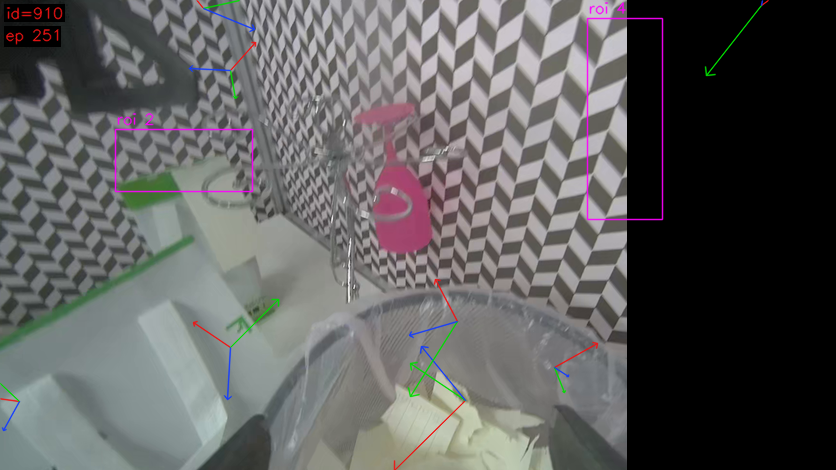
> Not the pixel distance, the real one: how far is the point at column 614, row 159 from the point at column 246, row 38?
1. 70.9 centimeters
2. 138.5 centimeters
1. 70.9 centimeters
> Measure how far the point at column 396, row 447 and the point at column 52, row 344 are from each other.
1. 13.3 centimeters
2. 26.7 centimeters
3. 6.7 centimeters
2. 26.7 centimeters
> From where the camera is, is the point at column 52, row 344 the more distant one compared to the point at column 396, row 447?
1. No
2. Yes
2. Yes
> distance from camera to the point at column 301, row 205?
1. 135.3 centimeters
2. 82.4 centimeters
2. 82.4 centimeters
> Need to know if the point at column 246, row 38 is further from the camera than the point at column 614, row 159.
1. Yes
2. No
1. Yes
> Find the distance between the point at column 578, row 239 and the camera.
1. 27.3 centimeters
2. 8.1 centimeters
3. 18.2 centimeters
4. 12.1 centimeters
1. 27.3 centimeters
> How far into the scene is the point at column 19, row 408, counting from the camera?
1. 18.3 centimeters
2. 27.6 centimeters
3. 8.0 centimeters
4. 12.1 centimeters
2. 27.6 centimeters
